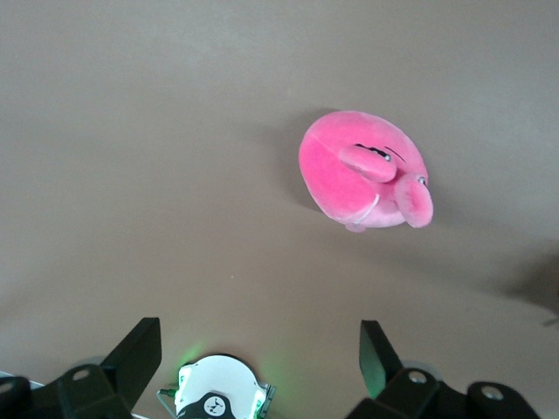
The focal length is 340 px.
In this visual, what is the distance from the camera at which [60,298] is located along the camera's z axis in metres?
0.675

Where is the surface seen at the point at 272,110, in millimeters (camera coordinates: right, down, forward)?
(-14, -161, 528)

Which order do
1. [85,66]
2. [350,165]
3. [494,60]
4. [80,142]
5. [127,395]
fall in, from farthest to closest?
1. [80,142]
2. [85,66]
3. [494,60]
4. [350,165]
5. [127,395]

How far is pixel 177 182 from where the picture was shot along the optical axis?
1.895 ft

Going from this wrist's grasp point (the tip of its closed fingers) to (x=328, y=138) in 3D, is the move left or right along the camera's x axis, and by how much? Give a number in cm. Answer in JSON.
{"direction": "right", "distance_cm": 7.0}

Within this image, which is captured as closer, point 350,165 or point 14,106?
point 350,165

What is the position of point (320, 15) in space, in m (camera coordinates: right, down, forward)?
(0.056, -0.285, 0.484)

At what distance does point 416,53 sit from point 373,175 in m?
0.245

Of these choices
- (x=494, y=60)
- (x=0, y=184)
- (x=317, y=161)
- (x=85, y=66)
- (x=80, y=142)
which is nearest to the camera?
(x=317, y=161)

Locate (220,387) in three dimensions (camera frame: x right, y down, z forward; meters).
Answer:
(-0.119, 0.336, 0.650)

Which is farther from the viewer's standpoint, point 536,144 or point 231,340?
point 231,340

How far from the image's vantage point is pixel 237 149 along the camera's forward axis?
551mm

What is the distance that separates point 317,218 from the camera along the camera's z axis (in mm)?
570

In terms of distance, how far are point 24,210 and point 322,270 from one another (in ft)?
1.852

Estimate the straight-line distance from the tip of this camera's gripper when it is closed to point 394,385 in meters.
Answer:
0.076

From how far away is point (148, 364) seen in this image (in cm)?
14.0

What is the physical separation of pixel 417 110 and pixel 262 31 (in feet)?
0.851

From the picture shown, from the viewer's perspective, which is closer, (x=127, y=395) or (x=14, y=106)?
(x=127, y=395)

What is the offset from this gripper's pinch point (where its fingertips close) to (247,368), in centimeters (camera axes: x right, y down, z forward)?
(-5.9, 24.9, 51.0)

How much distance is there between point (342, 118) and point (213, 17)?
0.253 meters

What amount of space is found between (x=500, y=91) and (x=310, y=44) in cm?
28.4

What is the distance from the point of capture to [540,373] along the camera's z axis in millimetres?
604

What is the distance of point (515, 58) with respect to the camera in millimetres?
473

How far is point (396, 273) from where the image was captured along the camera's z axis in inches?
22.91

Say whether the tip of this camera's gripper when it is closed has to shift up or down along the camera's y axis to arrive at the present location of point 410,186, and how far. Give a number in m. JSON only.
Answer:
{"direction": "up", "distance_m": 0.091}

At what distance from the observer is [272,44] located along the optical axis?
501 mm

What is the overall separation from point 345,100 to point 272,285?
339mm
